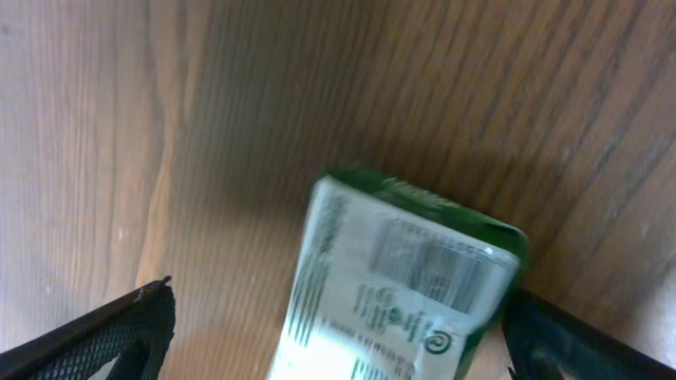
Question: Where do I need to move, side to side and up and down, to be pointing at the small packet (cm)? Answer in a sentence.
Answer: The lateral and vertical move bringing the gripper in line with the small packet is 1.8 cm to the right and 2.2 cm up.

